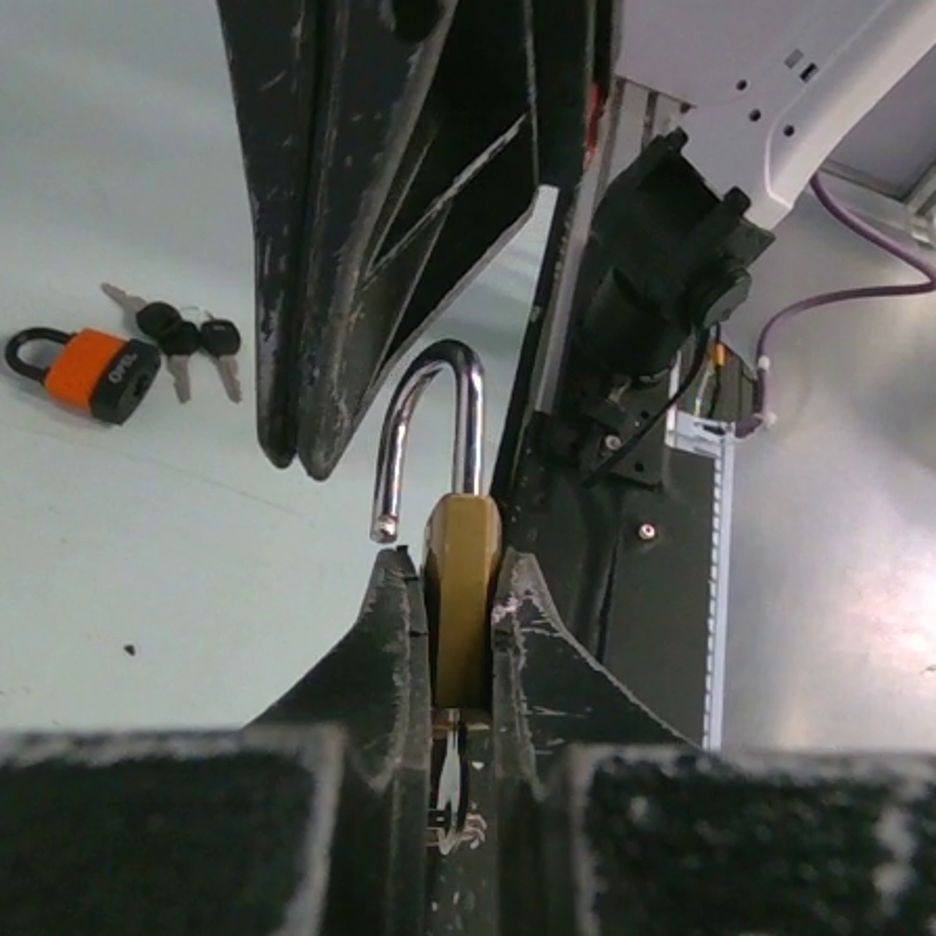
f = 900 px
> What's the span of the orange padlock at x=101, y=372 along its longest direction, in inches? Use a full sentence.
The longest measurement of the orange padlock at x=101, y=372 is around 2.9 inches.
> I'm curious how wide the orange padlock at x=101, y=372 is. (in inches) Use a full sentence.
A grasp on the orange padlock at x=101, y=372 requires a jaw opening of about 1.6 inches.
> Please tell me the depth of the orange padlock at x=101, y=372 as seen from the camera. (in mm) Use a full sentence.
The depth of the orange padlock at x=101, y=372 is 452 millimeters.
